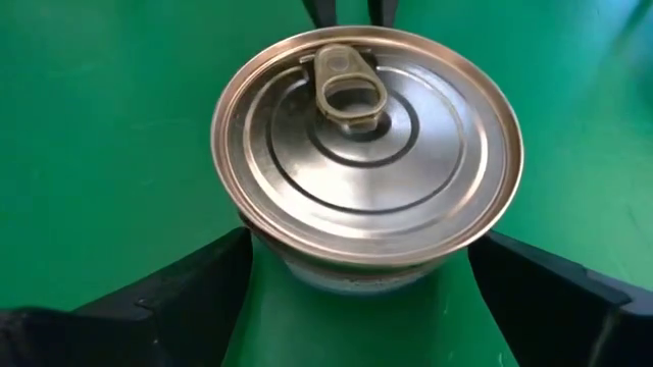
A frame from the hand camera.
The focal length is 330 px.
**Please report the up or down distance, in the wrist camera image, between the gripper's pointing line and the can at (368, 153). Reply in plain English.**
Just 3.1 cm up.

**From where this photo was taken, how far away is the can at (368, 153)? Reply in plain English.**
It's roughly 9.3 cm from the lens.

